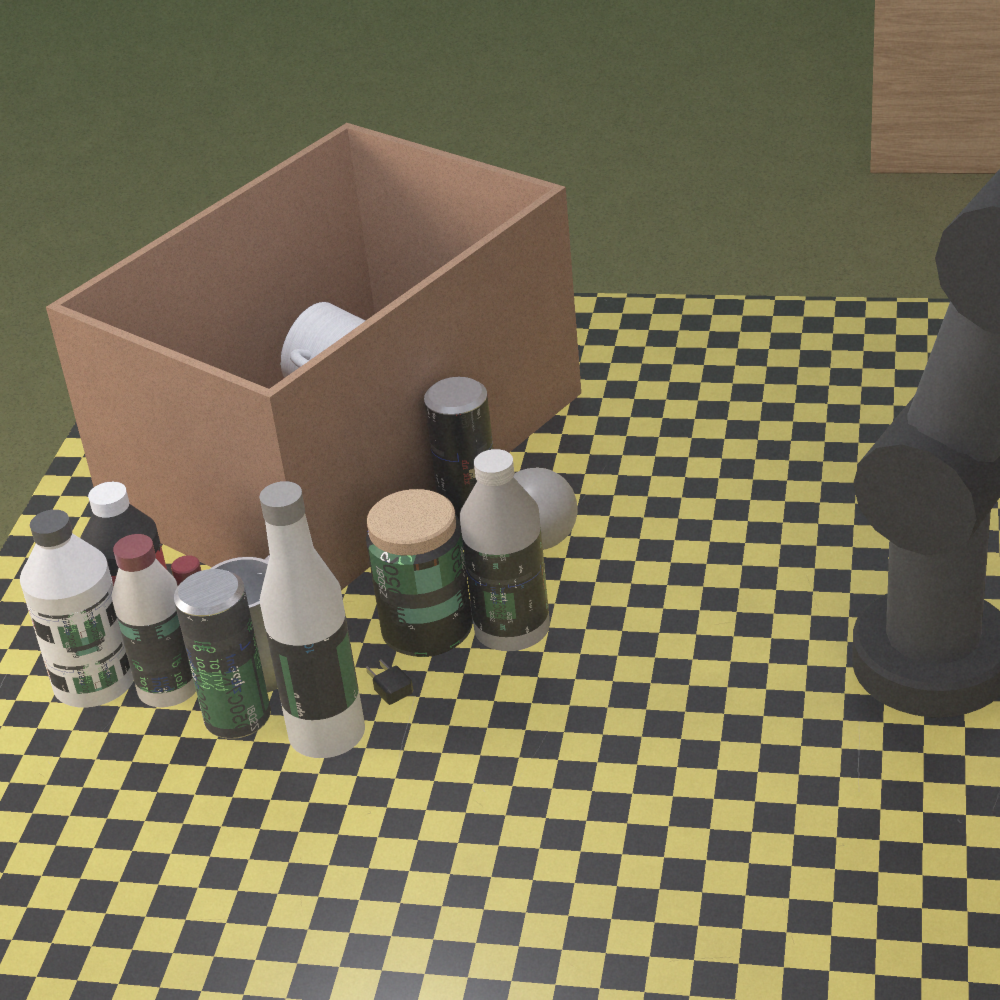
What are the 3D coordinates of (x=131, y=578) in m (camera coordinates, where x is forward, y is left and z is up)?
(1.514, 0.281, -0.060)

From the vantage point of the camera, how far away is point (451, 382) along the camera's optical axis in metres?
1.672

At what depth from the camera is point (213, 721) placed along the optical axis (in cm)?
153.2

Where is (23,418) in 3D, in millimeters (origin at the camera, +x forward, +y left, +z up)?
(3094, 742, 127)

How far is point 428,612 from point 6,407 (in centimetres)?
173.3

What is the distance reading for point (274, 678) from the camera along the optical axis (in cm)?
157.8

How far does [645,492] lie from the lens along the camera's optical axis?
1748mm

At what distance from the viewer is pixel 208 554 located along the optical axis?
5.607 feet

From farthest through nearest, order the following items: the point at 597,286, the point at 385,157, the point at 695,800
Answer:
the point at 597,286
the point at 385,157
the point at 695,800

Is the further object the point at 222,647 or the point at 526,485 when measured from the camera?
the point at 526,485

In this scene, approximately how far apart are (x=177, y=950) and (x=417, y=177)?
788 mm

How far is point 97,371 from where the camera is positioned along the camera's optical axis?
166.4cm

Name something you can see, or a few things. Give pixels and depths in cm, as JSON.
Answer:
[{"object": "bottle", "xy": [150, 624], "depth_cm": 152.8}]

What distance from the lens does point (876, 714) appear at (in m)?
1.502

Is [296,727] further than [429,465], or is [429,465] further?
[429,465]

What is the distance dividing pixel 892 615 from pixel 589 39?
8.949 ft

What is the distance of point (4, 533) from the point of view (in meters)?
2.859

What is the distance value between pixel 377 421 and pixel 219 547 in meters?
0.181
